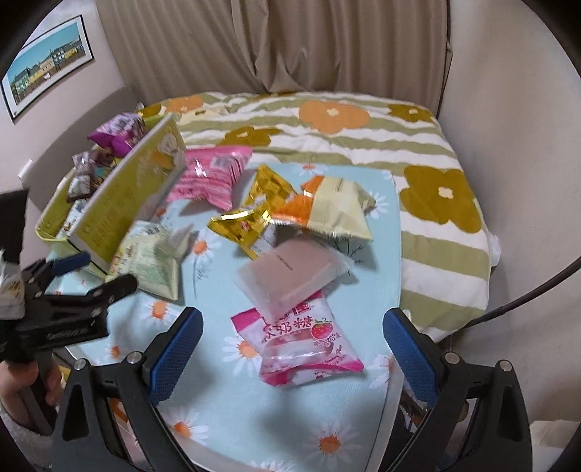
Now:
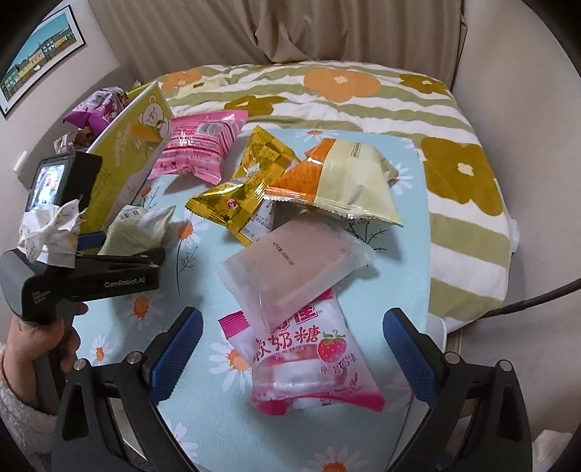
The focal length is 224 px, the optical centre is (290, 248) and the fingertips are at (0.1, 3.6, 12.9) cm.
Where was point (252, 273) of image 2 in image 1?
[261, 278]
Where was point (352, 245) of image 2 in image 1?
[336, 257]
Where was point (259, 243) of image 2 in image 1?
[266, 256]
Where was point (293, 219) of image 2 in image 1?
[291, 238]
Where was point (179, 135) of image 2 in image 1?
[196, 166]
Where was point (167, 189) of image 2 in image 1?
[182, 211]
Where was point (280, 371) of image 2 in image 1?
[282, 348]
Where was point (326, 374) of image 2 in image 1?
[318, 346]
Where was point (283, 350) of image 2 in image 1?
[285, 334]
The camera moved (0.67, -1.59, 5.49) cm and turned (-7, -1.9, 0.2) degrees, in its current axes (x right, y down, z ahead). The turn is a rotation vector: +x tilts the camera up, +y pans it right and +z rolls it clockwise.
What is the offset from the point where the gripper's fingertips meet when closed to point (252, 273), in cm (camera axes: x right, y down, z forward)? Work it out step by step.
In image 1: (261, 278)
Lens distortion: small
With the camera's turn undone = (261, 278) rotated by (7, 1.9, -0.2) degrees = (269, 250)
Parallax in y = 250 - 273 = -23 px
Pixels from centre = 250 - 248 = 2 px
Depth = (focal length * move down - pixels from centre * move ahead) / parallax = (224 * (-1.59) - 2 * 5.49) / (-23) = (-356.16 - 10.98) / (-23) = -367.14 / (-23) = 16.0 cm
Right of the camera = (x - centre x) * depth / focal length = (252 - 290) * 16.0 / 224 = -2.7 cm
Down from the camera = (y - centre y) * depth / focal length = (273 - 248) * 16.0 / 224 = 1.8 cm
From the fingertips = (right, down, depth) - fingertips = (-2.7, 1.8, 16.0) - (0.1, 3.6, 12.9) = (-2.8, -1.8, 3.1) cm
Would the fingertips close on that exact spot? no
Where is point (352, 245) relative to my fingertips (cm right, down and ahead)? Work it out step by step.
In image 1: (336, 257)
Lens distortion: small
With the camera's turn undone = (336, 257) rotated by (7, 1.9, -0.2) degrees = (344, 229)
Parallax in y = 229 - 245 = -16 px
Pixels from centre = 229 - 248 = -19 px
Depth = (focal length * move down - pixels from centre * move ahead) / parallax = (224 * (-1.59) - (-19) * 5.49) / (-16) = (-356.16 - (-104.31)) / (-16) = -251.85 / (-16) = 15.7 cm
Right of the camera = (x - centre x) * depth / focal length = (352 - 290) * 15.7 / 224 = 4.3 cm
Down from the camera = (y - centre y) * depth / focal length = (245 - 248) * 15.7 / 224 = -0.2 cm
From the fingertips = (right, down, depth) - fingertips = (4.3, -0.2, 15.7) - (0.1, 3.6, 12.9) = (4.2, -3.8, 2.8) cm
Would the fingertips close on that exact spot? no
